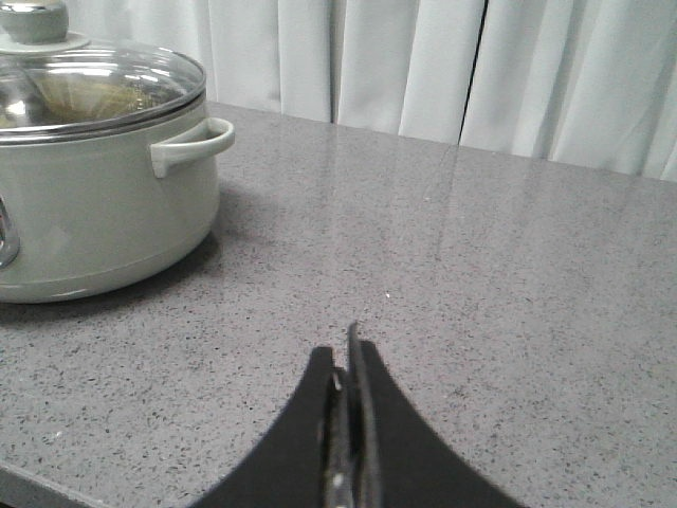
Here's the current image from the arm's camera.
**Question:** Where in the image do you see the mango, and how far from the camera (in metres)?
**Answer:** mango not visible

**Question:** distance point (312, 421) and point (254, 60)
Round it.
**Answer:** 0.80 meters

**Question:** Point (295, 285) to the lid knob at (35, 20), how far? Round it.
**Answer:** 0.27 meters

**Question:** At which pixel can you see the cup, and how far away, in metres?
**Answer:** not in frame

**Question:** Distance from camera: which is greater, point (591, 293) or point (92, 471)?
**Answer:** point (591, 293)

